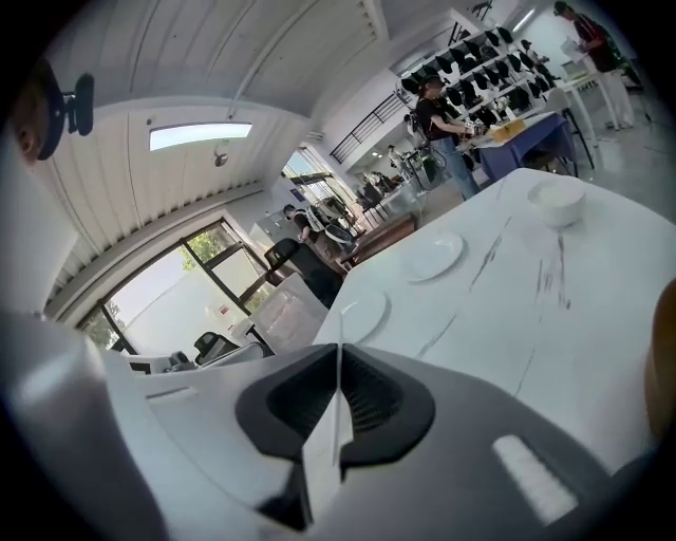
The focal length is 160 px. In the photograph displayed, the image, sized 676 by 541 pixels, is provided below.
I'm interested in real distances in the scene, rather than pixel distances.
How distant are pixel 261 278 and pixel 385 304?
308.7 centimetres

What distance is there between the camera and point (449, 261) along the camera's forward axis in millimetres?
268

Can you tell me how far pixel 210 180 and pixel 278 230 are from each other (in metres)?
1.49

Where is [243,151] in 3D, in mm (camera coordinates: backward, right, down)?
(-2092, -1649, -1940)

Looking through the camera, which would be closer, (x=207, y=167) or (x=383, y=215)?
(x=207, y=167)

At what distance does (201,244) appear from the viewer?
91.24 inches

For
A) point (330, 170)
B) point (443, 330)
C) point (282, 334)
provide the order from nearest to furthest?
point (443, 330) < point (282, 334) < point (330, 170)

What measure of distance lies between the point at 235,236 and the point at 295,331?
2837mm

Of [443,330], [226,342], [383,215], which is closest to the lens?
[443,330]

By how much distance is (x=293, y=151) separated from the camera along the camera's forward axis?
270.3cm

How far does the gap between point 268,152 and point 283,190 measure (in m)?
1.25

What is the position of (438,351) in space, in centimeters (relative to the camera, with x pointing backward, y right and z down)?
(-16.8, 12.2, 10.6)

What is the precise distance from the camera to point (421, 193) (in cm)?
254.9

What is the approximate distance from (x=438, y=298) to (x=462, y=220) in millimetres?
249

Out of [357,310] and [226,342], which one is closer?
[357,310]

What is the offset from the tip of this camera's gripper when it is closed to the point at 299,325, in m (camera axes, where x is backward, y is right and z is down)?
(-0.794, -0.242, 0.301)

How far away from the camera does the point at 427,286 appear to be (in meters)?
0.27

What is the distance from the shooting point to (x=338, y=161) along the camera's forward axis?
477.9cm

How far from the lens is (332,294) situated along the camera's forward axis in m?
1.43

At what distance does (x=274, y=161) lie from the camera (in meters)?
2.88

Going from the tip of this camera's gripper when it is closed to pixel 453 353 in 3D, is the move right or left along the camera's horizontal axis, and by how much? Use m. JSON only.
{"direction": "right", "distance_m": 0.139}

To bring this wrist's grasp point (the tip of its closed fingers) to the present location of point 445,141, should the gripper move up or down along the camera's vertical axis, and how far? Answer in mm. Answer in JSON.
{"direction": "up", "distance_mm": 1301}

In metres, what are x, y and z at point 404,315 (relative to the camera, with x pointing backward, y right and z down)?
(-0.262, 0.110, 0.086)

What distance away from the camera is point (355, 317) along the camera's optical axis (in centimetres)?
35.9

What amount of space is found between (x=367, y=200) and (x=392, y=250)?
2876 mm

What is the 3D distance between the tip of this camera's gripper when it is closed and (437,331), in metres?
0.17

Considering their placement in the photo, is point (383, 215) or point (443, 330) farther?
point (383, 215)
